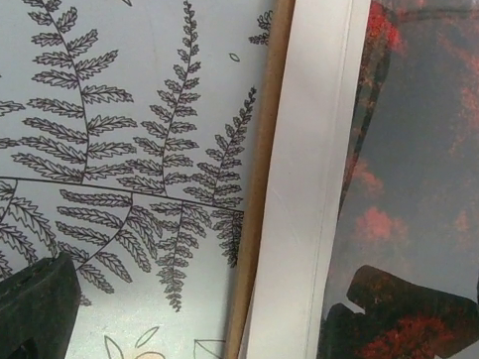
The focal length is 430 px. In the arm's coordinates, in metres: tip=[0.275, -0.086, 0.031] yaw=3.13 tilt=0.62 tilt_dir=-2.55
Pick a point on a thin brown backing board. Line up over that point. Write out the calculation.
Thin brown backing board: pixel (234, 331)
Spot straight below the gripper: (228, 241)
Offset right in the image ~ 0.001 m
Offset up in the image ~ -0.027 m
Image right, in the arm's axes = (cos(yaw), sin(yaw)) = (cos(3.13), sin(3.13)) = (-1.000, 0.012)
Image up, in the arm's axes = (-sin(yaw), cos(yaw)) = (-0.012, -1.000)
Move = offset right * image right + offset up * image up = 0.001 * (-1.000, 0.012) + (-0.027) * (-0.012, -1.000) = (-0.001, 0.027) m
New position = tip + move = (0.275, -0.086) + (-0.001, 0.027) = (0.274, -0.059) m
Length of the move = sqrt((-0.001)**2 + 0.027**2) = 0.027 m
Lined up already (within 0.02 m)? 0.027 >= 0.02, so no
